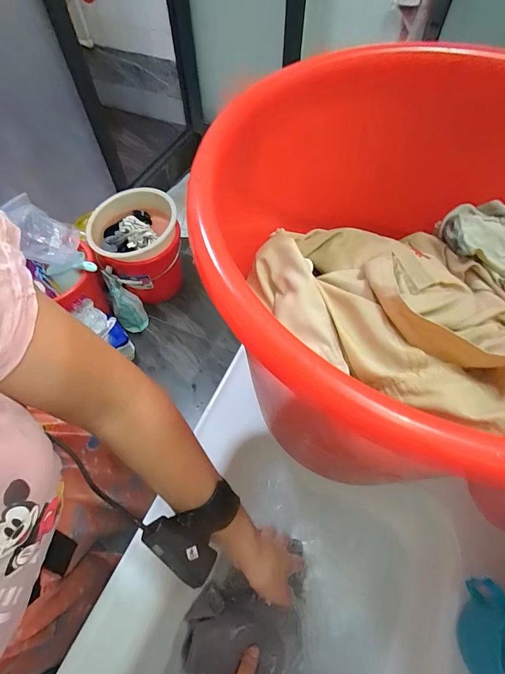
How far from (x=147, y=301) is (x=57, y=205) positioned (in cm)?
61.9

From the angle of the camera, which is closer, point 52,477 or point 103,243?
point 52,477

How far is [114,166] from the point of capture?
1.71 meters

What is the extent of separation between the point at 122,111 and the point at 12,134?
1104mm

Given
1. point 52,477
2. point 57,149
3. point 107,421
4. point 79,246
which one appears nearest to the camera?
point 52,477

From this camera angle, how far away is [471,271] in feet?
1.14

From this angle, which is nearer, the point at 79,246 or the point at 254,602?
the point at 254,602

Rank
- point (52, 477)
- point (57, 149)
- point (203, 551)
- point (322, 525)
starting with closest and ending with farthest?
point (52, 477) < point (203, 551) < point (322, 525) < point (57, 149)

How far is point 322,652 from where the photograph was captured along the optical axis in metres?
0.43

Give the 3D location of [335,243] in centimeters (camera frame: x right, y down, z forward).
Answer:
(8.1, -9.1, 34.2)

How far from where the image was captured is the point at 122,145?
7.208 feet

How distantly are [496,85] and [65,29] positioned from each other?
5.172 ft

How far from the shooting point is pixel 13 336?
20.2 cm

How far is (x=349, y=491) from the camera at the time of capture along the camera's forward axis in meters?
0.50

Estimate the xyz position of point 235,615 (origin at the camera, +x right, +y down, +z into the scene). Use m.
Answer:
(-0.022, 0.347, 0.434)

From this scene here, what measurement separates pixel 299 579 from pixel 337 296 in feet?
1.27

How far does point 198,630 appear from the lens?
0.43m

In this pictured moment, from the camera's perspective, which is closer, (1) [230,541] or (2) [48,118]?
(1) [230,541]

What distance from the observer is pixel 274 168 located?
32.8 centimetres

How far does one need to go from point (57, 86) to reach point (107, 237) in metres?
0.60

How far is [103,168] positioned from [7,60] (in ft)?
1.60

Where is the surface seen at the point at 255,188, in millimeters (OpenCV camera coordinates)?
(3, -143, 335)

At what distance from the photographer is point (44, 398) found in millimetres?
245
